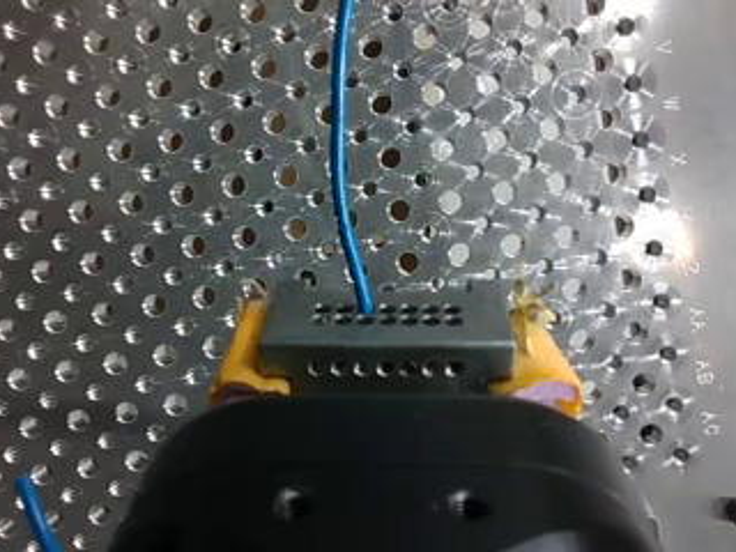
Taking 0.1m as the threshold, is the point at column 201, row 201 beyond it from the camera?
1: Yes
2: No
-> 1
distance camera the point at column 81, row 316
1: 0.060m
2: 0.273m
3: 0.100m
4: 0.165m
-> 2
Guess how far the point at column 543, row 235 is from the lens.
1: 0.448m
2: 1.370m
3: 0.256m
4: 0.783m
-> 3
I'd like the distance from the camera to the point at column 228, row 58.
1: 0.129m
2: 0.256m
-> 2
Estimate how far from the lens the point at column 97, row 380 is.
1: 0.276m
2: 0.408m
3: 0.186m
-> 1
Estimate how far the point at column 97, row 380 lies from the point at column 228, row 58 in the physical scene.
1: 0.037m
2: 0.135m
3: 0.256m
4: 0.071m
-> 2
